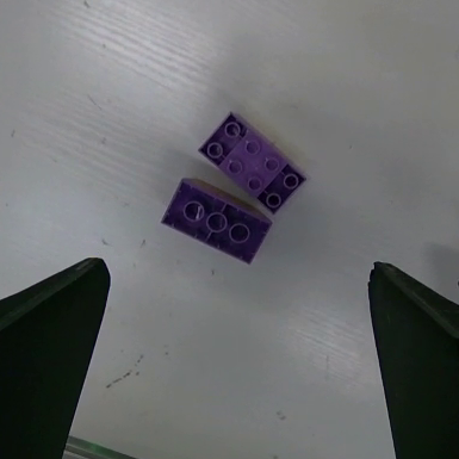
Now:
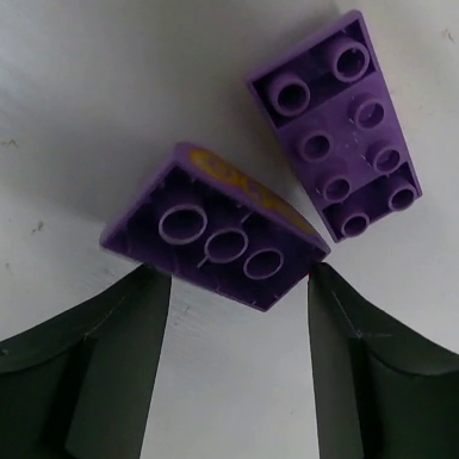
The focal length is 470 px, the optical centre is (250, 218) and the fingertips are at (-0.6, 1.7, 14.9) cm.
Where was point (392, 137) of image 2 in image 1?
[270, 154]
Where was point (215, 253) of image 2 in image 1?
[212, 226]
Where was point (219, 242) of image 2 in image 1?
[213, 220]
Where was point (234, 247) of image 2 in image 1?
[217, 222]
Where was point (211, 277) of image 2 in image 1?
[215, 242]
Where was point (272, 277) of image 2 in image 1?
[246, 241]
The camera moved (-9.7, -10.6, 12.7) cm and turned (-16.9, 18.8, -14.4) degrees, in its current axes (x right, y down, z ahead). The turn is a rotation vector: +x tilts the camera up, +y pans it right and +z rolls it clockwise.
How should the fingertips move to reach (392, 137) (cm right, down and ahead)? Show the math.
In image 1: (270, 154)
Lens distortion: small
Without the rotation = (270, 154) rotated by (16.9, -18.8, 14.4) degrees = (144, -16)
Parallax in x = 144 − 392 = -248 px
Pixels from centre = 144 − 250 = -106 px
Depth = (focal length × move right − pixels from centre × move ahead) ÷ parallax = (470 × (-9.7) − (-106) × 12.7) ÷ (-248) = (-4559 − (-1346.2)) ÷ (-248) = -3212.8 ÷ (-248) = 13.0 cm
Right of the camera = (x − centre x) × depth ÷ focal length = (392 − 250) × 13.0 ÷ 470 = 3.9 cm
Down from the camera = (y − centre y) × depth ÷ focal length = (137 − 218) × 13.0 ÷ 470 = -2.2 cm
Offset = (right, down, depth) − fingertips = (3.9, -2.2, 13.0) − (-0.6, 1.7, 14.9) = (4.5, -3.9, -1.9) cm
Between the fingers? no
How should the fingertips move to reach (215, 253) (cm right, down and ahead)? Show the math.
In image 1: (212, 226)
Lens distortion: small
Without the rotation = (212, 226) rotated by (16.9, -18.8, 14.4) degrees = (59, 46)
Parallax in y = 46 − 253 = -207 px
Pixels from centre = 46 − 218 = -172 px
Depth = (focal length × move down − pixels from centre × move ahead) ÷ parallax = (470 × (-10.6) − (-172) × 12.7) ÷ (-207) = (-4982 − (-2184.4)) ÷ (-207) = -2797.6 ÷ (-207) = 13.5 cm
Right of the camera = (x − centre x) × depth ÷ focal length = (215 − 250) × 13.5 ÷ 470 = -1.0 cm
Down from the camera = (y − centre y) × depth ÷ focal length = (253 − 218) × 13.5 ÷ 470 = 1.0 cm
Offset = (right, down, depth) − fingertips = (-1.0, 1.0, 13.5) − (-0.6, 1.7, 14.9) = (-0.4, -0.7, -1.4) cm
Between the fingers? maybe
